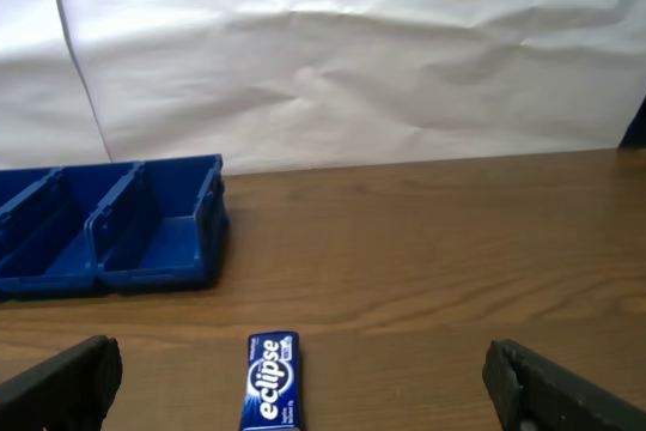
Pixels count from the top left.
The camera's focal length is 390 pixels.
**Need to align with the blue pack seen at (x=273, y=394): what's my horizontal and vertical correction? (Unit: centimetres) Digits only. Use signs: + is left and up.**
2.4, -14.6

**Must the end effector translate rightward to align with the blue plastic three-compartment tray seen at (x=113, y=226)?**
No

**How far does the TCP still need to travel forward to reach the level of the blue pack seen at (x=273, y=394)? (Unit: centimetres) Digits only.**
9.6

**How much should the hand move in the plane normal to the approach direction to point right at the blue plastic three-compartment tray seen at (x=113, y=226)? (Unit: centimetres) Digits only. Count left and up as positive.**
19.3, -11.2

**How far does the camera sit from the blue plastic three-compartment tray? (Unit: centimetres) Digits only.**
37.8

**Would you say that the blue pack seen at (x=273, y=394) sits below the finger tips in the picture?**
Yes

